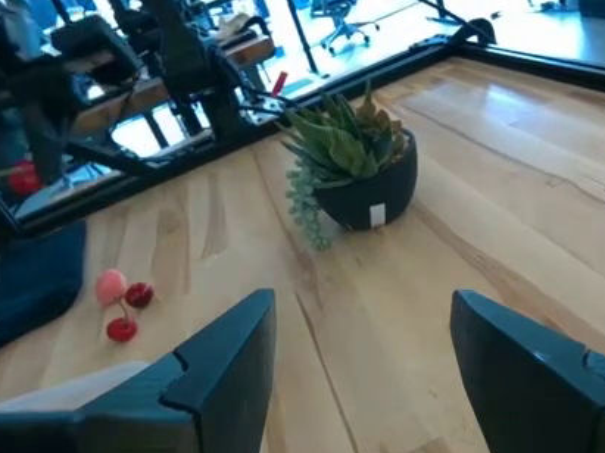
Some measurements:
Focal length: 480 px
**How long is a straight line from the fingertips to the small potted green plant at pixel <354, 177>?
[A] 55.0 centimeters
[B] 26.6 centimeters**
B

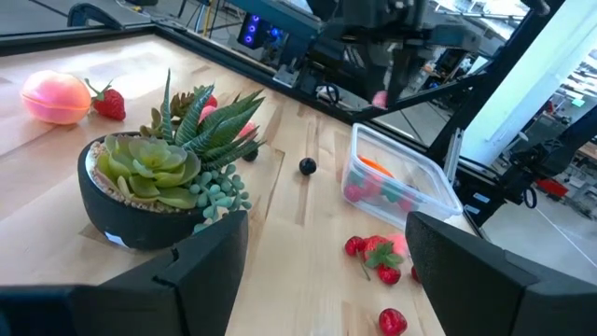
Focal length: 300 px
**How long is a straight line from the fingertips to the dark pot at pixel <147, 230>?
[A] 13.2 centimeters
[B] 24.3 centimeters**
A

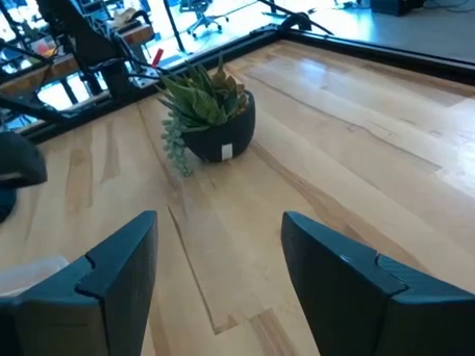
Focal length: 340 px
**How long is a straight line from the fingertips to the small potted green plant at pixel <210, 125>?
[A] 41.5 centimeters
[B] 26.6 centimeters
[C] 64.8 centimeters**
B

